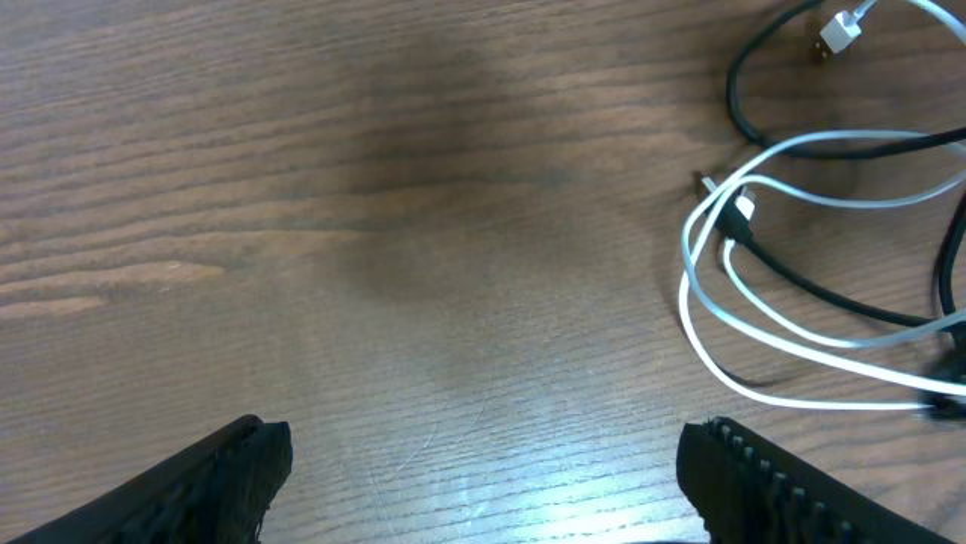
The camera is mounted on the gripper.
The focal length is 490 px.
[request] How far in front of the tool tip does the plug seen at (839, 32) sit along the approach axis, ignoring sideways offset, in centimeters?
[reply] 20.1
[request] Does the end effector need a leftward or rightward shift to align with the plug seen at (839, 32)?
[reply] right
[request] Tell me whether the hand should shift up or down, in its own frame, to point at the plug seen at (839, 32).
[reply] up
